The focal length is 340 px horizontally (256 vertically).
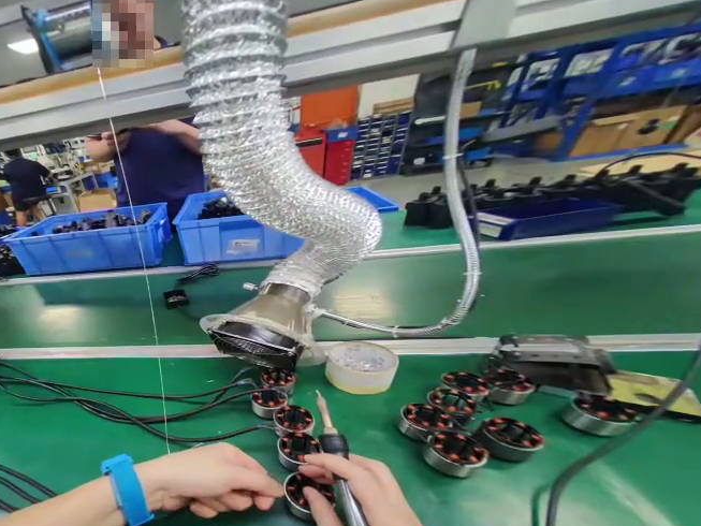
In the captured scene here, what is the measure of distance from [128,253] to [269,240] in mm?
394

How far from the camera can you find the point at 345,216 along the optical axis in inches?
17.89

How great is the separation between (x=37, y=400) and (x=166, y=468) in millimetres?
325

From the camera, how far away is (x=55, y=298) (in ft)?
2.772

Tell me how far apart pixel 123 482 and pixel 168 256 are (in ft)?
3.225

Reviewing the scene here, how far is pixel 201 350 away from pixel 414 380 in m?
0.318

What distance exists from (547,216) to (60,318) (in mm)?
1400

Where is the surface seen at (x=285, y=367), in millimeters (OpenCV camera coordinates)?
(-73, 191, 482)

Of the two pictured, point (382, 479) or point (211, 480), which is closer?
point (211, 480)

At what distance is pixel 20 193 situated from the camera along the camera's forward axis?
2.715 metres

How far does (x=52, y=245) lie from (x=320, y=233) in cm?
85.1

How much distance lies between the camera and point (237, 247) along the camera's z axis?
90.6 centimetres

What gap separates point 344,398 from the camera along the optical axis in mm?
509

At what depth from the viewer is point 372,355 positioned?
0.554 meters

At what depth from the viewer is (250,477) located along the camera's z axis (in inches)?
10.67

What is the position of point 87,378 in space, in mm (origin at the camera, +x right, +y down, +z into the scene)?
(-385, 241, 413)

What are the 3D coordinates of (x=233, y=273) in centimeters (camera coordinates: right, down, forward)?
(-27.1, 2.2, 88.7)

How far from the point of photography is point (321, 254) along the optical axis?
0.538 meters

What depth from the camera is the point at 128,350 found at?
0.475 metres
